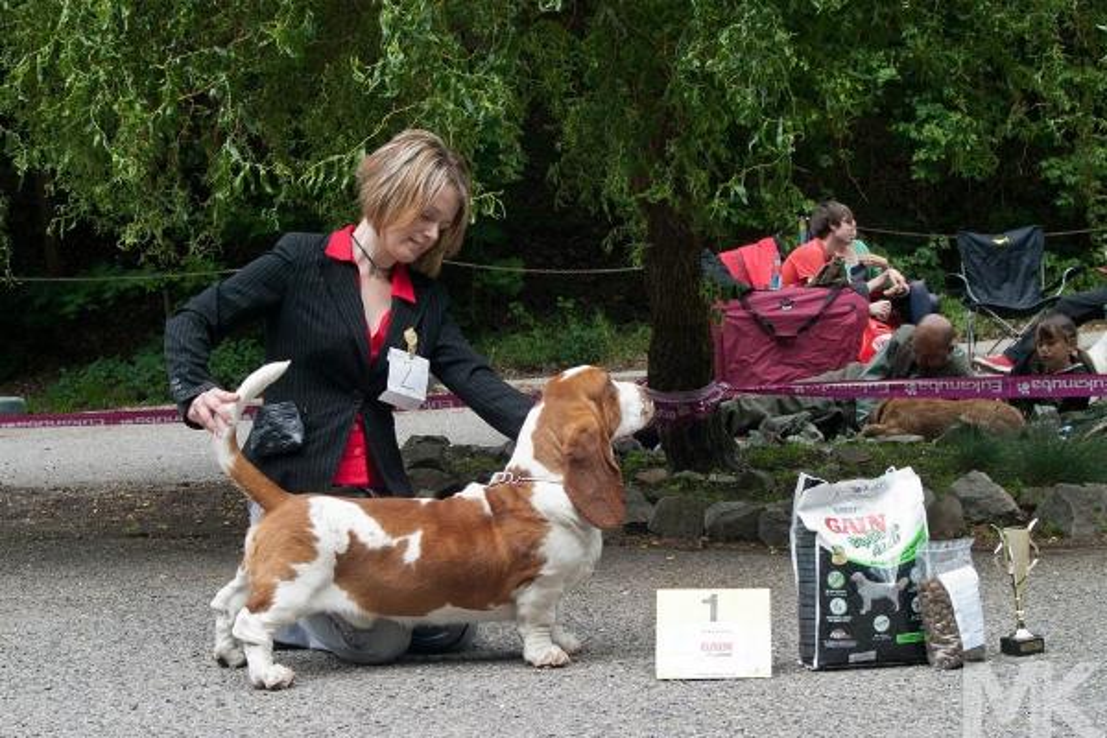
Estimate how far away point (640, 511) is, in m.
8.867
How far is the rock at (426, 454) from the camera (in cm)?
1139.8
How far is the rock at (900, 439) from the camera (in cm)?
1148.4
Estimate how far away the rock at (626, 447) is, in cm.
1138.7
